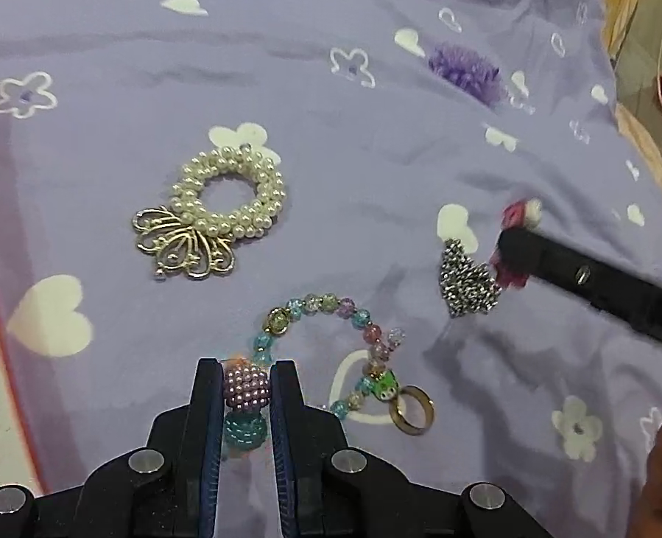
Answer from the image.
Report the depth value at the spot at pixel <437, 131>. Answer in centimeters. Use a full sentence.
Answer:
Measured from the camera, the spot at pixel <437, 131> is 34.2 centimeters away.
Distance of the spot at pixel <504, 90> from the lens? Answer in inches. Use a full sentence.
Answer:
The spot at pixel <504, 90> appears at a camera distance of 18.2 inches.
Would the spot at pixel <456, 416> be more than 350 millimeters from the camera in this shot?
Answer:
No
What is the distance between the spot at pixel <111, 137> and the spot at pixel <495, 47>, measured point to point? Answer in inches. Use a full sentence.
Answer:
The distance separating the spot at pixel <111, 137> and the spot at pixel <495, 47> is roughly 21.6 inches.
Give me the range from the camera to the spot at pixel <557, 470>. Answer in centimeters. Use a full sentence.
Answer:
From the viewpoint of this photo, the spot at pixel <557, 470> is 20.6 centimeters away.
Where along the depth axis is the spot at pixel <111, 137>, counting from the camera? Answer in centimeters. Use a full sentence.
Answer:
Along the camera's viewing axis, the spot at pixel <111, 137> is 22.1 centimeters out.
